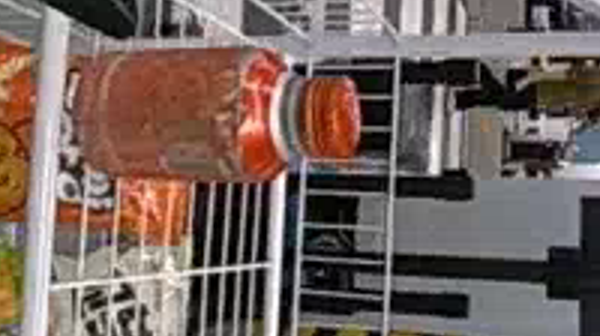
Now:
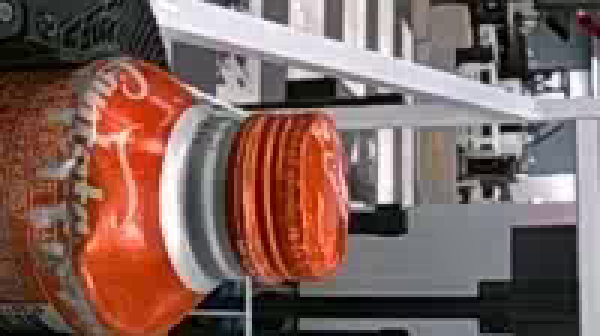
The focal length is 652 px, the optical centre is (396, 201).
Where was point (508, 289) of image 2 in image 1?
[578, 256]
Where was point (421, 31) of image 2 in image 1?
[475, 8]
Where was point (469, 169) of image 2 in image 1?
[513, 153]
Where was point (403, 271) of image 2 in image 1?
[462, 239]
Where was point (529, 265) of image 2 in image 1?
out of view
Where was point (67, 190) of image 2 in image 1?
moved
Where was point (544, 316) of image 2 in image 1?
out of view
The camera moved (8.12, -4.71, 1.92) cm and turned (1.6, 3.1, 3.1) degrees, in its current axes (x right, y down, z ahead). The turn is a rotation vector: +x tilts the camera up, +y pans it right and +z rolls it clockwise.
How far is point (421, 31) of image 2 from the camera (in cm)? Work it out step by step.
Same point in image 1: (475, 8)
Lens distortion: small
With the camera's turn undone = (475, 8) rotated by (-1.6, -3.1, -3.1) degrees = (429, 26)
Shift in x = 429 − 421 = 8 px, too small to triangulate
Depth by eye ≈ 662.8 cm
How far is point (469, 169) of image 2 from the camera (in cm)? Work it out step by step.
Same point in image 1: (513, 153)
Lens distortion: small
With the camera's turn undone = (513, 153) rotated by (-1.6, -3.1, -3.1) degrees = (475, 166)
Shift in x = 475 − 469 = 6 px, too small to triangulate
Depth by eye ≈ 878.8 cm
